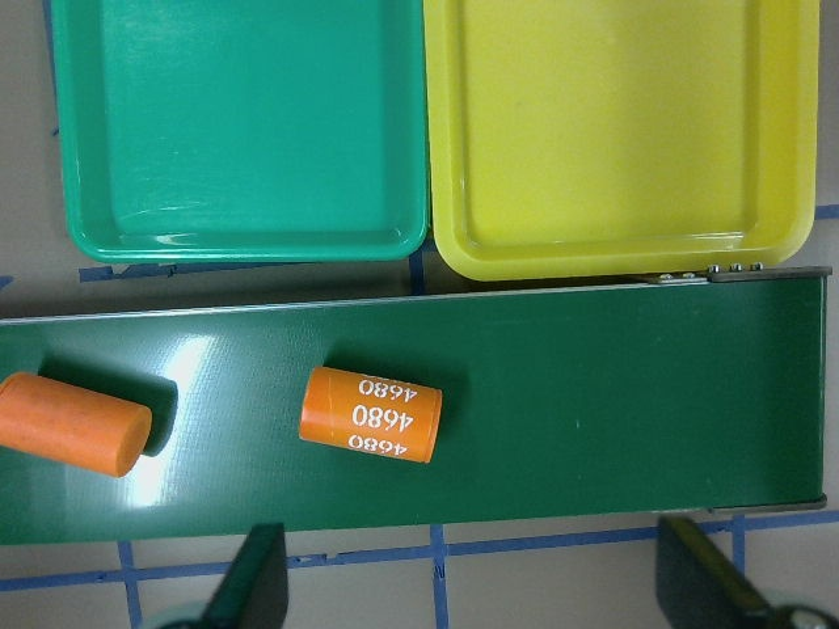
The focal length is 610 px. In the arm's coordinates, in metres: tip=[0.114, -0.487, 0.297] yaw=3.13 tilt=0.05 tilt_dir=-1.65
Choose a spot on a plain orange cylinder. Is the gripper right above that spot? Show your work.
Plain orange cylinder: at (54, 419)
Spot straight below the gripper: (441, 382)
Gap right in the picture ~ -0.239 m
Gap up in the picture ~ -0.014 m
Picture right, in the arm's axes = (cos(yaw), sin(yaw)) = (cos(3.13), sin(3.13)) = (-1.000, 0.012)
Picture up, in the arm's axes = (-sin(yaw), cos(yaw)) = (-0.012, -1.000)
Move = gap right * picture right + gap up * picture up = -0.239 * (-1.000, 0.012) + (-0.014) * (-0.012, -1.000) = (0.239, 0.011) m
Goal = tip + move = (0.114, -0.487) + (0.239, 0.011) = (0.353, -0.476) m
Distance to move = sqrt(0.239**2 + 0.011**2) = 0.239 m
Lined up (within 0.02 m)? 0.239 >= 0.02, so no
